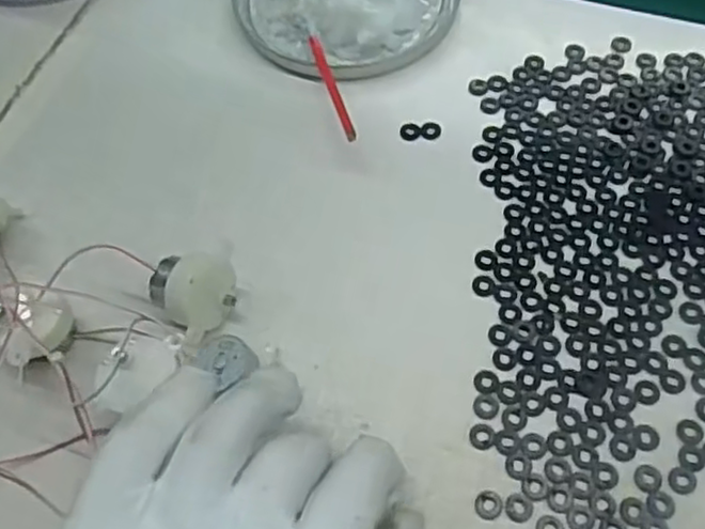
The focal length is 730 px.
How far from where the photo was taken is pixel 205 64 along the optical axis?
1.334 ft

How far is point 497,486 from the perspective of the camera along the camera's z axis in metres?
0.29

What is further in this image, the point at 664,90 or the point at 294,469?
the point at 664,90

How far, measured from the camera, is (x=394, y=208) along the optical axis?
13.98 inches

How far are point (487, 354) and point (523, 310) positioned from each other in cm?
2.7

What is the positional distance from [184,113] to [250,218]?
0.08m

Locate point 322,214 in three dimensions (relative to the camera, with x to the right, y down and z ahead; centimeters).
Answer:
(-1.5, -2.5, 35.7)

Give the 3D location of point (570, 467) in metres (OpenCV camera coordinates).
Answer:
(0.087, 0.081, 0.286)

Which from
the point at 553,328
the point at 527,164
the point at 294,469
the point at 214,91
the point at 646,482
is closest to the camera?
the point at 294,469

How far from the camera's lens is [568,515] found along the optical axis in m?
0.28

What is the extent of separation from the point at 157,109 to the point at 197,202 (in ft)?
0.21

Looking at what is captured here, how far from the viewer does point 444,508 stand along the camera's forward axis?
28.4 cm

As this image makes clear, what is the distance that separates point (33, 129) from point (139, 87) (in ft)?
0.19

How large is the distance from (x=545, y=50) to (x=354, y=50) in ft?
0.34

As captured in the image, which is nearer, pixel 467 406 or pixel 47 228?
pixel 467 406

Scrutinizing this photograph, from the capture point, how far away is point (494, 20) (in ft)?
1.33

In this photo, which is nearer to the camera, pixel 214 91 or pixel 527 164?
pixel 527 164

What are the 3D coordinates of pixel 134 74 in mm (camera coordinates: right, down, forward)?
(-120, -105, 410)

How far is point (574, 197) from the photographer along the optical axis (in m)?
0.35

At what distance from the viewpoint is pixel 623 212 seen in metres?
0.34

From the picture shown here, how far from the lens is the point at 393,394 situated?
310 millimetres

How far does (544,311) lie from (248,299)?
0.13 metres

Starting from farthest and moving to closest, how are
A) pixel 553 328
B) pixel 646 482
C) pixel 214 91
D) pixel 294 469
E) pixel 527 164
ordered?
pixel 214 91
pixel 527 164
pixel 553 328
pixel 646 482
pixel 294 469
